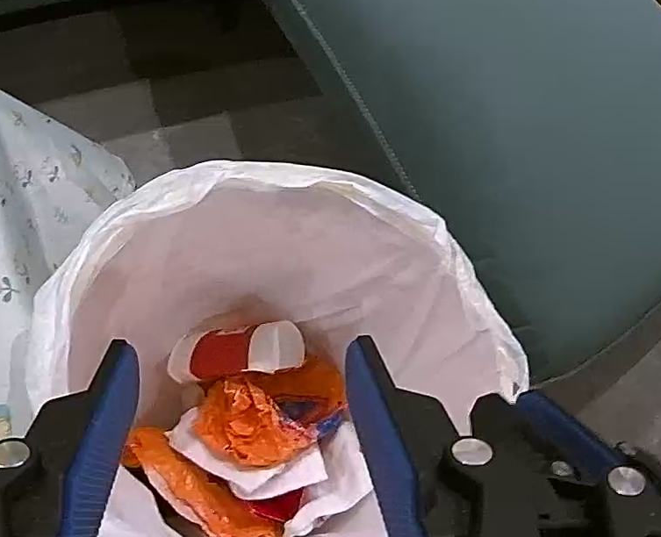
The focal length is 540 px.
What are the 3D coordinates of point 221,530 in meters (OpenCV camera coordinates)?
(-0.069, 0.186, 0.344)

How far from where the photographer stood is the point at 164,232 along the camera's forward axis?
0.28 m

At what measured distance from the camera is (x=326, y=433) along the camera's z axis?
384 mm

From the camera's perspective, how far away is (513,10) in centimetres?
59.4

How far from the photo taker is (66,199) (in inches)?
15.16

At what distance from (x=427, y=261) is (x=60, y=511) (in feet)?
0.92

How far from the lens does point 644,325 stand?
1.02 metres

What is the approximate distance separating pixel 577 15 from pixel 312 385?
60.6 cm

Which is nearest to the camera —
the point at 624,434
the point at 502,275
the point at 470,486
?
the point at 470,486

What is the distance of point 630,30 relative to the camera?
684 millimetres

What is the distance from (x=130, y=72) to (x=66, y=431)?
3.095 feet

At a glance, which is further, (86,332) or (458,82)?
(458,82)

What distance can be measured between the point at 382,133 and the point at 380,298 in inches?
10.48

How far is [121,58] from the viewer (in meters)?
0.89

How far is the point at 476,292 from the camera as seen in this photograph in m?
0.32

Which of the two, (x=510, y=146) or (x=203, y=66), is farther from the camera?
(x=203, y=66)

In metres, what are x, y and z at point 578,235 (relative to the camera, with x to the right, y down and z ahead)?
(0.251, -0.027, 0.502)

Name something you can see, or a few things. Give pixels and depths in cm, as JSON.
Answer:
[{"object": "red-and-white paper cup", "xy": [241, 350], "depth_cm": 38.8}, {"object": "orange wrapper", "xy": [262, 418], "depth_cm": 37.2}, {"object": "teal sofa", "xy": [457, 15], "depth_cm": 56.0}, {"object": "white-lined bin", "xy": [413, 253], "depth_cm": 33.1}]
